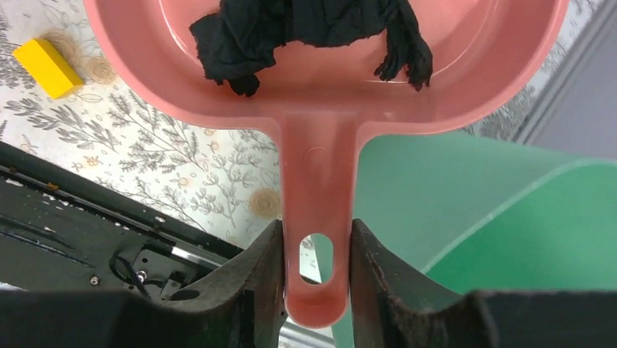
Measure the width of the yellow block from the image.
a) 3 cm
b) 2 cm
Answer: a
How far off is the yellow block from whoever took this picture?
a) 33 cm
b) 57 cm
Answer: a
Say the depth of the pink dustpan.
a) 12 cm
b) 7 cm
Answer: a
